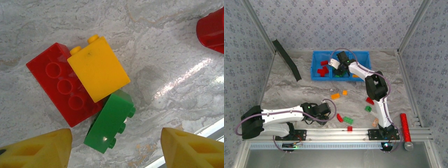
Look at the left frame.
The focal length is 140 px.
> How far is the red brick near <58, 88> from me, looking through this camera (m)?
0.112
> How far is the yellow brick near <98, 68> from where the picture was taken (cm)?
9.9
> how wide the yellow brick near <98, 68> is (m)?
0.031
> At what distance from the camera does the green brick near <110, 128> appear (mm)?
107
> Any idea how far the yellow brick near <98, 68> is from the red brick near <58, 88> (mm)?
40
